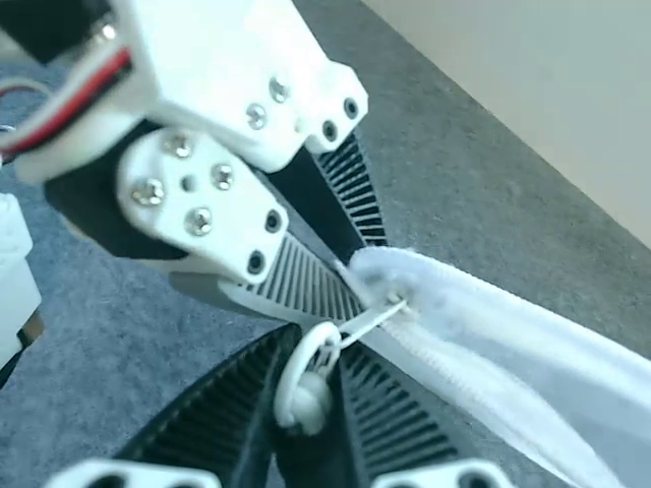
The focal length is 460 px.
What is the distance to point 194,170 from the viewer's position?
0.092m

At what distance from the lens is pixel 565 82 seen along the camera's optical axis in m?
0.493

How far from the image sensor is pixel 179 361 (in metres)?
0.275

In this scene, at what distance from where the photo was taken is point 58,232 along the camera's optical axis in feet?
0.991

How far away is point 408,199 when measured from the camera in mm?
427

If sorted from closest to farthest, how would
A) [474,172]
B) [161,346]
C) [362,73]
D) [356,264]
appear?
[356,264] < [161,346] < [474,172] < [362,73]

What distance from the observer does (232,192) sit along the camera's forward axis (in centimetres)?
9.9

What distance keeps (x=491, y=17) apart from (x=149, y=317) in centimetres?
48.8

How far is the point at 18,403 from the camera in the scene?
236 mm

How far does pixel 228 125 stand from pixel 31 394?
0.743 ft

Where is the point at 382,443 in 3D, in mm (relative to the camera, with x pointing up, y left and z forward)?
(-35, -8, 80)

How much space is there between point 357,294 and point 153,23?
0.098m

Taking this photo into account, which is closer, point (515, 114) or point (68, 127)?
point (68, 127)

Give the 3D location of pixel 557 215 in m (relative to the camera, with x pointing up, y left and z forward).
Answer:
(0.031, -0.231, 0.483)

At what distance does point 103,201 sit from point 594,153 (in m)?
0.528

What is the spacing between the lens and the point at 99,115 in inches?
3.22

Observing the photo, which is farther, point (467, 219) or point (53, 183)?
point (467, 219)

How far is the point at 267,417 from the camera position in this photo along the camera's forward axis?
0.094 m

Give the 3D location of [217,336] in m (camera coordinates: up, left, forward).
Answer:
(-0.058, 0.076, 0.291)

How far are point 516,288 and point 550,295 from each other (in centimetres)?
3.4

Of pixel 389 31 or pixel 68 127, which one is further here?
pixel 389 31

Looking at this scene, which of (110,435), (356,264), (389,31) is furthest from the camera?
(389,31)

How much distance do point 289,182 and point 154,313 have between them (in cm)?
18.9
